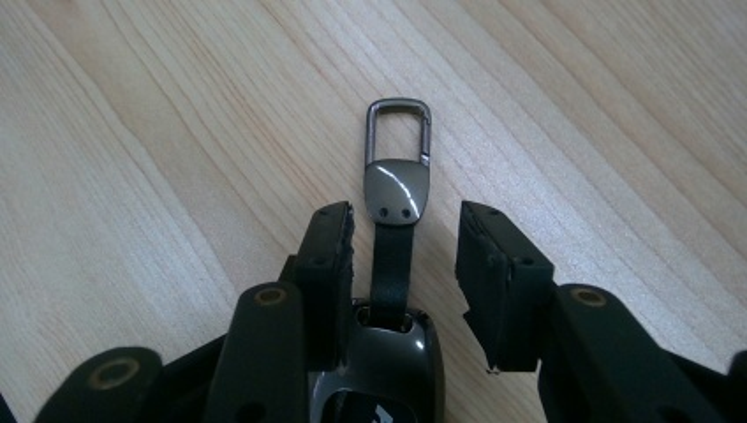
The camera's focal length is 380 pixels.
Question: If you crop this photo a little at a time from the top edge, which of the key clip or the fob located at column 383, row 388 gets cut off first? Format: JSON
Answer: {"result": "the key clip"}

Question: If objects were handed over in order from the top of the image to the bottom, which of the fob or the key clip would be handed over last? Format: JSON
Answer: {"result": "the fob"}

